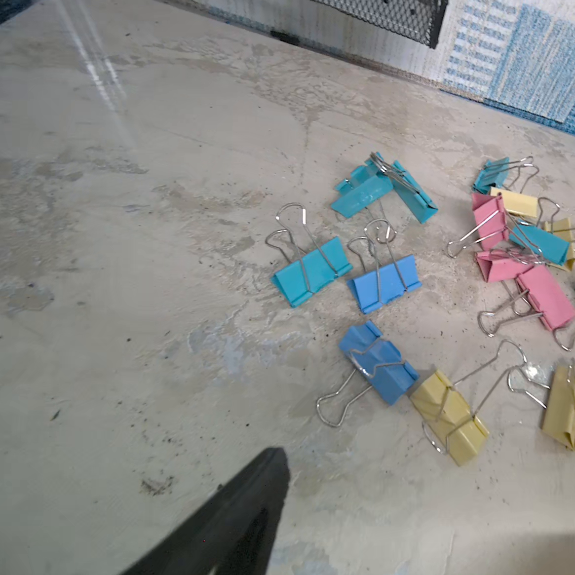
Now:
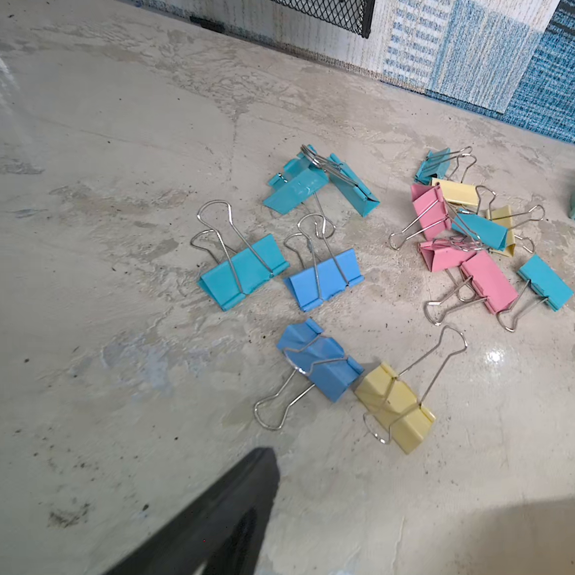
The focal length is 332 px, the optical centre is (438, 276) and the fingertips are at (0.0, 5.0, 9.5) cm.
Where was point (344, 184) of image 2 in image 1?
[406, 191]
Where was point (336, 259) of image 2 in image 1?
[397, 264]
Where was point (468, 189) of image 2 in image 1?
[528, 200]
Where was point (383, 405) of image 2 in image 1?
[439, 414]
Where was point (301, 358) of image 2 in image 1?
[364, 360]
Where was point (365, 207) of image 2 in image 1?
[425, 214]
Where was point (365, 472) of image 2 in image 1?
[417, 479]
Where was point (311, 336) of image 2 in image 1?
[371, 338]
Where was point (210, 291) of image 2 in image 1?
[282, 288]
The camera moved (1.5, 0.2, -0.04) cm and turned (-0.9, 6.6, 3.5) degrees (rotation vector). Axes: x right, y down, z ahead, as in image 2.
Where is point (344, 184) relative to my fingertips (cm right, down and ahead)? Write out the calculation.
Match in image 1: (406, 191)
Lens distortion: small
Without the rotation = (406, 191) rotated by (0.9, -6.6, -3.5) degrees = (361, 187)
Parallax in x = 361 - 344 = 17 px
Pixels from centre = 361 - 438 = -77 px
Depth = (focal length * move right - pixels from centre * move ahead) / parallax = (332 * 1.5 - (-77) * (-0.04)) / 17 = (498 - 3.08) / 17 = 494.92 / 17 = 29.1 cm
Right of the camera: about -8.2 cm
Down from the camera: about -7.5 cm
From the fingertips = (right, down, depth) - fingertips = (-8.2, -7.5, 29.1) - (0.0, 5.0, 9.5) = (-8.2, -12.5, 19.6) cm
Is that point where the fingertips would close? no
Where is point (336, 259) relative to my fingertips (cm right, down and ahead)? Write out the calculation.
Match in image 1: (397, 264)
Lens distortion: small
Without the rotation = (397, 264) rotated by (0.9, -6.6, -3.5) degrees = (357, 262)
Parallax in x = 357 - 336 = 21 px
Pixels from centre = 357 - 438 = -81 px
Depth = (focal length * move right - pixels from centre * move ahead) / parallax = (332 * 1.5 - (-81) * (-0.04)) / 21 = (498 - 3.24) / 21 = 494.76 / 21 = 23.6 cm
Right of the camera = (x - centre x) * depth / focal length = (336 - 438) * 23.6 / 332 = -7.3 cm
Down from the camera = (y - centre y) * depth / focal length = (259 - 276) * 23.6 / 332 = -1.2 cm
From the fingertips = (right, down, depth) - fingertips = (-7.3, -1.2, 23.6) - (0.0, 5.0, 9.5) = (-7.3, -6.2, 14.1) cm
Is that point where the fingertips would close? no
